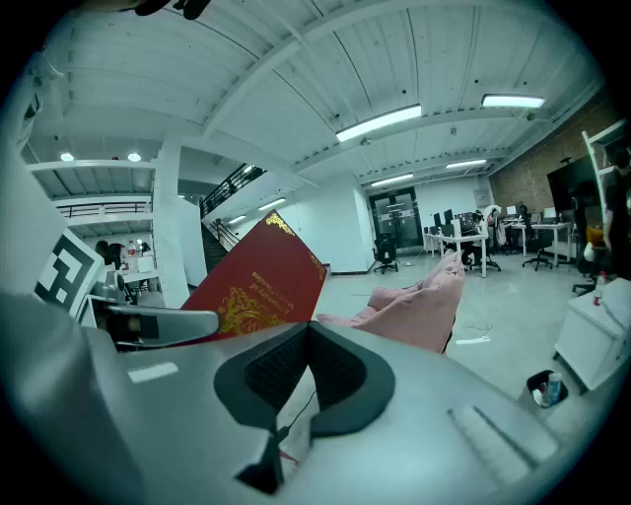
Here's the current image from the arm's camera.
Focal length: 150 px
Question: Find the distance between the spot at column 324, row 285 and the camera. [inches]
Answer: 133.6

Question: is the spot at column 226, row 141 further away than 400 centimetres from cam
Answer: nope

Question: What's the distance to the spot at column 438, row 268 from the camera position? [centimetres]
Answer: 64.8

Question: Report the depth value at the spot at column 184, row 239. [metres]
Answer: 3.468

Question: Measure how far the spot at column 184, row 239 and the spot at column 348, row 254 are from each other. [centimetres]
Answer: 467.4

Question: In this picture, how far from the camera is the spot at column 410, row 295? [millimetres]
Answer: 349

